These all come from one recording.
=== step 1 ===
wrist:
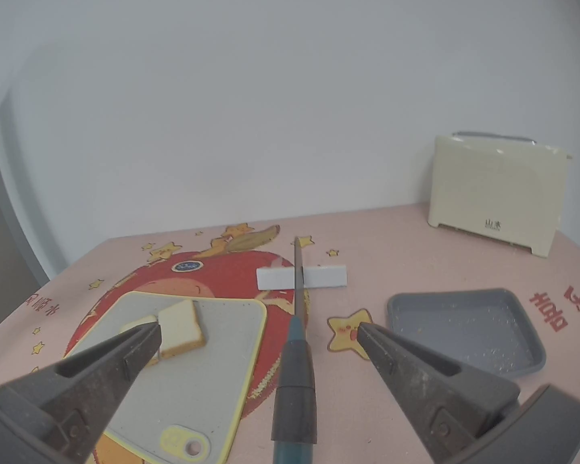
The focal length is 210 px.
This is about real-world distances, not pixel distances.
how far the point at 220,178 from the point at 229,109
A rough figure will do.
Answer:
approximately 15 centimeters
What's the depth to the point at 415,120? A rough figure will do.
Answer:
approximately 37 centimeters
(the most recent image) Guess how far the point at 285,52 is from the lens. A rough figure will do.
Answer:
approximately 34 centimeters
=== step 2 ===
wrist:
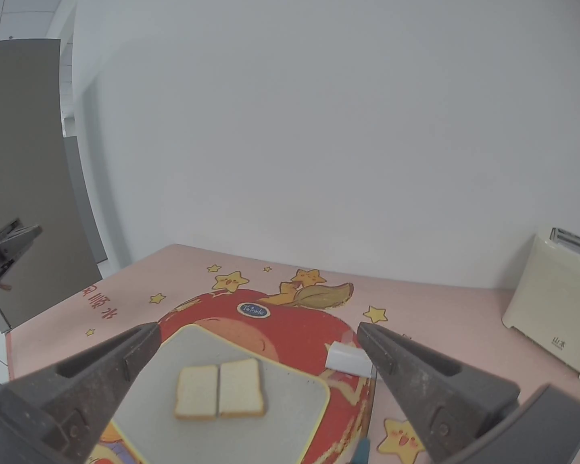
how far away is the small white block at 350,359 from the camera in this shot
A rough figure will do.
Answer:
approximately 20 centimeters
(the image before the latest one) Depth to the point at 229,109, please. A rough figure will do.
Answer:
approximately 38 centimeters
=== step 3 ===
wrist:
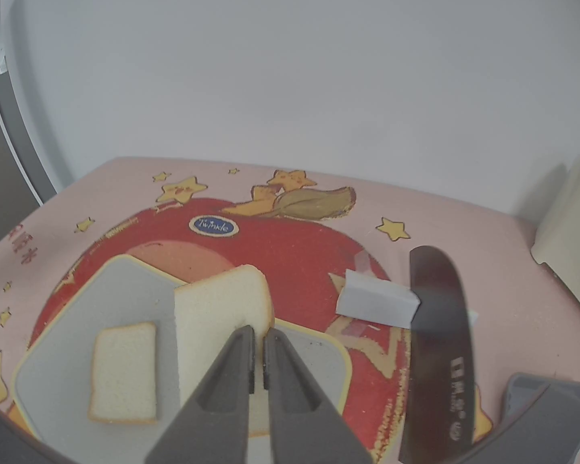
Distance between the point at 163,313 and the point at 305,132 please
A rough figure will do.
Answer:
approximately 36 centimeters
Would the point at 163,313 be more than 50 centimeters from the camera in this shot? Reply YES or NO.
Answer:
NO
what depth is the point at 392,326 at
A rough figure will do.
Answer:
approximately 21 centimeters
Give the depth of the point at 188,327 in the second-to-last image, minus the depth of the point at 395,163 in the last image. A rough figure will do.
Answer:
-11 centimeters
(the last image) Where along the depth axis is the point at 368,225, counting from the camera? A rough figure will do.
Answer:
approximately 34 centimeters
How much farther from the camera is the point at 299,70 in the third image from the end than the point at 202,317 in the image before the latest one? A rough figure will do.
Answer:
9 centimeters
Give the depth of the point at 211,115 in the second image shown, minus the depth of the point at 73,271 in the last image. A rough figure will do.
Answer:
12 centimeters
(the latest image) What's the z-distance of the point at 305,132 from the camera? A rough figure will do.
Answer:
approximately 36 centimeters
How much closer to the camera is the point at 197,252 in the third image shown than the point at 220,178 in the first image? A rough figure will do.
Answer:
15 centimeters
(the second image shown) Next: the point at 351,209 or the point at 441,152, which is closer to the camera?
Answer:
the point at 441,152
